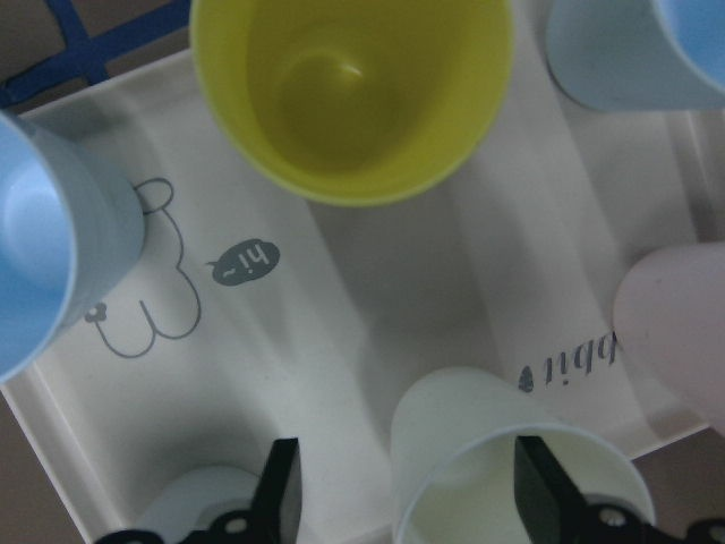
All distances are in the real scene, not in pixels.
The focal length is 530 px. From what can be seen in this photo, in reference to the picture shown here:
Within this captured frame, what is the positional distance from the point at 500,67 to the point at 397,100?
0.075 m

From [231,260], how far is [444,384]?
0.322 feet

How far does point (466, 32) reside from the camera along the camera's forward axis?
0.139 meters

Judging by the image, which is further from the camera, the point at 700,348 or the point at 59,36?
the point at 59,36

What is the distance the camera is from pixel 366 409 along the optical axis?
227mm

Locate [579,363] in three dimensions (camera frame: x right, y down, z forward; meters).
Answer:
(0.094, 0.039, 0.230)

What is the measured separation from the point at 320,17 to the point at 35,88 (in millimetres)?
111

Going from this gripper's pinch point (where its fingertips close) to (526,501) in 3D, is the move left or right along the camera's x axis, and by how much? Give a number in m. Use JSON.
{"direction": "right", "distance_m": 0.033}

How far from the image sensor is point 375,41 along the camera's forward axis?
187mm

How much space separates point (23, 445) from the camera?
0.216 meters

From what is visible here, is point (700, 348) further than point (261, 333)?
No

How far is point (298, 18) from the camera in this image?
174 mm

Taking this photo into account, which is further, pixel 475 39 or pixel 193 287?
pixel 193 287

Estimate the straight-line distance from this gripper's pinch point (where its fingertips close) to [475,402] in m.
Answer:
0.032

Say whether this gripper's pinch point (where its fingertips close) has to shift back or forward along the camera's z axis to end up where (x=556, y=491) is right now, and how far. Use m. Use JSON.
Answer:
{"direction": "back", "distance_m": 0.038}

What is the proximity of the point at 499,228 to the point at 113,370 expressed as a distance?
0.169 m

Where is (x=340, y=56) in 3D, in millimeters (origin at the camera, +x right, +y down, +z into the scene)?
(-9, -82, 198)

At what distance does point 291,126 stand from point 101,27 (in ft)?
0.257

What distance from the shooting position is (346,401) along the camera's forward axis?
226mm

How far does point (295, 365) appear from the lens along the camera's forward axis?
8.70 inches

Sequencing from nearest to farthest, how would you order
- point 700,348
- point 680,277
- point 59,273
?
point 700,348
point 680,277
point 59,273

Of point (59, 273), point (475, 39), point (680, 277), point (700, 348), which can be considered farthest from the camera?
point (59, 273)

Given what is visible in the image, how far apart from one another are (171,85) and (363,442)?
0.164 meters

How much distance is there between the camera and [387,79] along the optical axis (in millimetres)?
197

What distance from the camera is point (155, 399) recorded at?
0.218m

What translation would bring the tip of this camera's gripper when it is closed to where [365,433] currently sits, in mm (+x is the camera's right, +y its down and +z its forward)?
(-13, 12, 68)

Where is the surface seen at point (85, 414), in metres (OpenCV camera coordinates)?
(-0.115, 0.058, 0.216)
